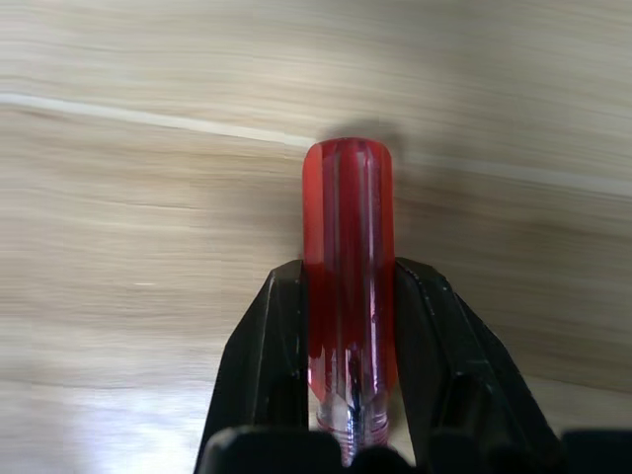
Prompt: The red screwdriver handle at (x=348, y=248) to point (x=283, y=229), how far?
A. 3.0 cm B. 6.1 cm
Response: A.

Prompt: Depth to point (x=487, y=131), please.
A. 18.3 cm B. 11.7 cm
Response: B.

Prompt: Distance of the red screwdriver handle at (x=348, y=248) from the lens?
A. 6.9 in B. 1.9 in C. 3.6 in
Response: C.

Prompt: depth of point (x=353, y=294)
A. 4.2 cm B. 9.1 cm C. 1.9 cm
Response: B.

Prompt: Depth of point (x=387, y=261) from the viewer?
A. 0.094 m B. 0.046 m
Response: A.

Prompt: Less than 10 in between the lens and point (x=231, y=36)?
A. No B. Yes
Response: B.

